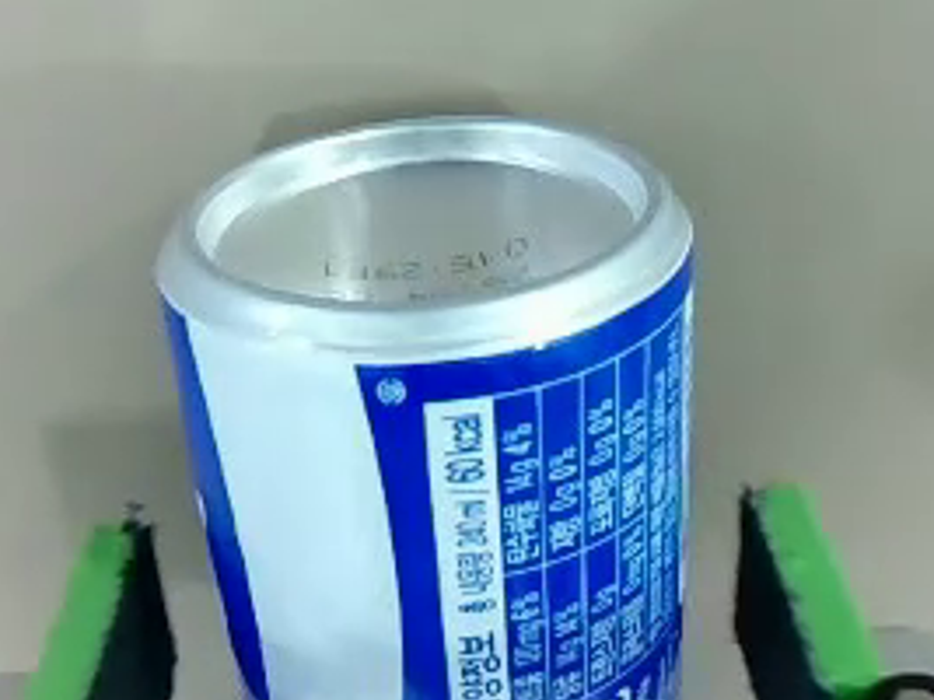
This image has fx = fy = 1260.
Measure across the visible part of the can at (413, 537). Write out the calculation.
Real size: about 4.5 cm
Edge pixels: (208, 537), (683, 537)
Apparent size = 683 - 208 = 475 px
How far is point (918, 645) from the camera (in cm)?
10.8
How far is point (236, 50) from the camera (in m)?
0.143
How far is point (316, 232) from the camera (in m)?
0.114
